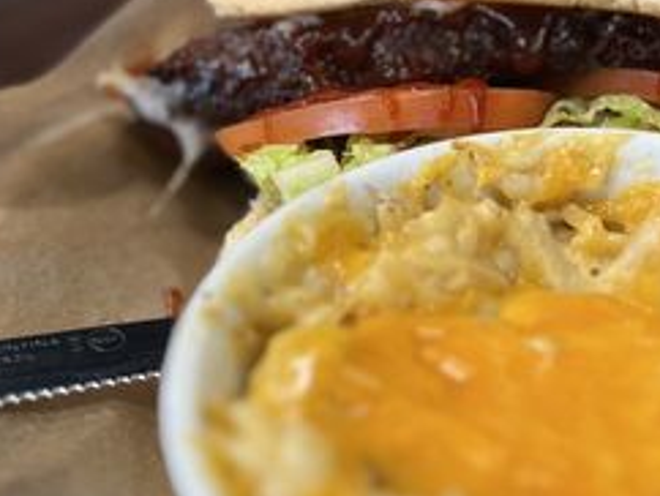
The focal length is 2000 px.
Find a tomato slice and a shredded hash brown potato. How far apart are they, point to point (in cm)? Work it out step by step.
Tomato slice: at (391, 115), depth ≈ 37.5 cm
Shredded hash brown potato: at (563, 429), depth ≈ 28.4 cm
Difference in the image plane ≈ 5.8 cm
Depth difference = 37.5 - 28.4 = 9.1 cm
Distance = sqrt(difference in the image plane^2 + depth difference^2) = sqrt(5.8^2 + 9.1^2) = 10.8 cm
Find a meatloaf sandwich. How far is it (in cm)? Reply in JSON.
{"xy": [565, 23], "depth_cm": 37.9}
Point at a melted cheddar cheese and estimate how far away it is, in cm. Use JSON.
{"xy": [574, 418], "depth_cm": 28.6}
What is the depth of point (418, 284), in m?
0.31
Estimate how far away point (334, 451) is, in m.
0.28
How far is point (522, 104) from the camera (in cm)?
37.9
